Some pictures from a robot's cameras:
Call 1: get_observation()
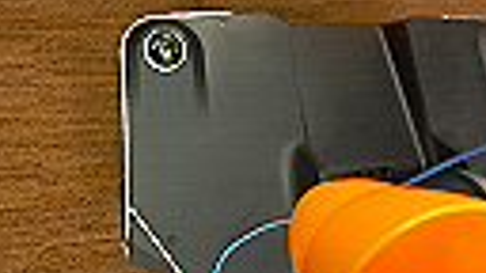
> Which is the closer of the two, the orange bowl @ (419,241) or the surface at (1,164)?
In the depth comparison of the orange bowl @ (419,241) and the surface at (1,164), the closer one is the orange bowl @ (419,241).
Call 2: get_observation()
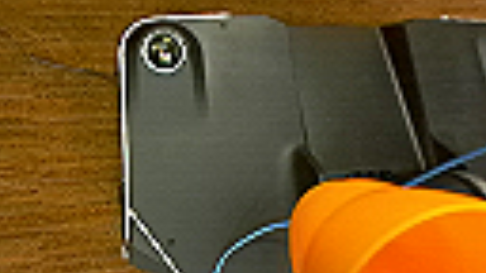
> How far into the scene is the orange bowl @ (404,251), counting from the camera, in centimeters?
The distance from the camera to the orange bowl @ (404,251) is 16.7 centimeters.
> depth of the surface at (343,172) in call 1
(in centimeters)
The camera sees the surface at (343,172) in call 1 at a depth of 48.0 centimeters.
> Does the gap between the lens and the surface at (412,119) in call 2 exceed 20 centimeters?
yep
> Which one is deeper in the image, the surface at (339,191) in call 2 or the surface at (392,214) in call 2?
Between the surface at (339,191) in call 2 and the surface at (392,214) in call 2, the one that lies farther from the camera is the surface at (339,191) in call 2.
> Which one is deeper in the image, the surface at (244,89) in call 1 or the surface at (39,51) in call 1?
Of the surface at (39,51) in call 1 and the surface at (244,89) in call 1, the more remote from the camera is the surface at (39,51) in call 1.
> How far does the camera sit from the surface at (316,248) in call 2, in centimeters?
The surface at (316,248) in call 2 is at a depth of 13.5 centimeters.
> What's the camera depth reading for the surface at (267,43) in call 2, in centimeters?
Seen from the camera, the surface at (267,43) in call 2 lies at a depth of 47.9 centimeters.
